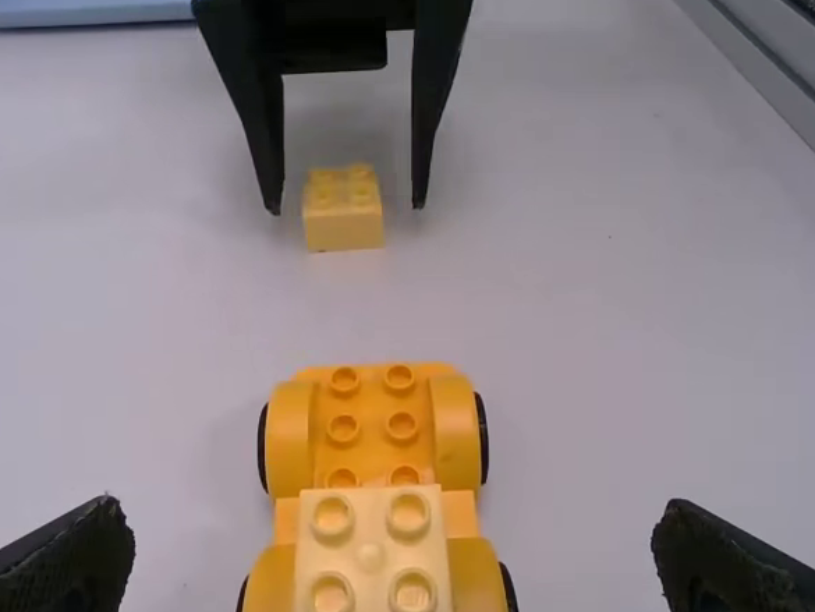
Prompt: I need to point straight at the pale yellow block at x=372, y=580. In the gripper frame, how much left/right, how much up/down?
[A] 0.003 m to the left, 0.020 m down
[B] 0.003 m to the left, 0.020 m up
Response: A

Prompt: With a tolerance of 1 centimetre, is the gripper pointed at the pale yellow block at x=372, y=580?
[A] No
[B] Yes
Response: A

